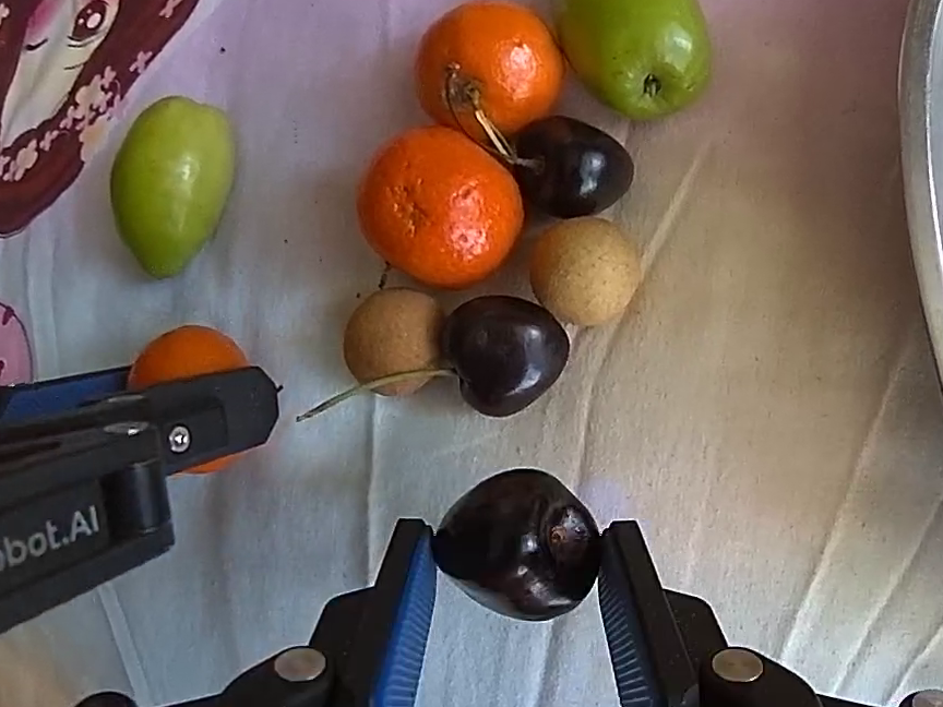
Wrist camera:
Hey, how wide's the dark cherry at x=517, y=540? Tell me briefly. That'd be about 3 centimeters.
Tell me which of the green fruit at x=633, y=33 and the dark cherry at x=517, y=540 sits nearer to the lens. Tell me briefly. The dark cherry, by the look of it.
